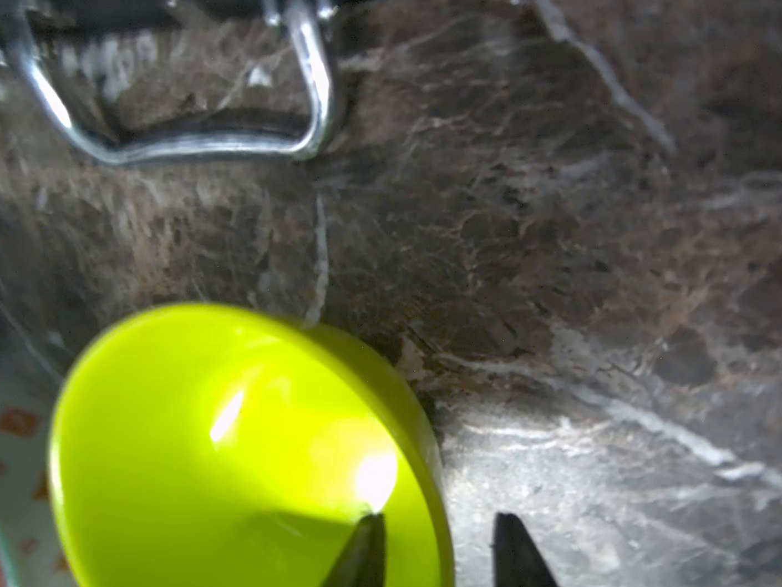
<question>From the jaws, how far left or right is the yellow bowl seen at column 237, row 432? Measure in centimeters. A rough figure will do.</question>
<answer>7cm left</answer>
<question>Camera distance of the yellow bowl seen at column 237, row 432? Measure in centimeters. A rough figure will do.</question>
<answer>approximately 13cm</answer>
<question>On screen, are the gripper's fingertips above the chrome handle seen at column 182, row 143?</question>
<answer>no</answer>
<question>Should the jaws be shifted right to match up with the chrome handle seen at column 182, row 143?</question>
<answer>no</answer>
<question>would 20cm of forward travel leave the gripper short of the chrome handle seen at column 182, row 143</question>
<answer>no</answer>
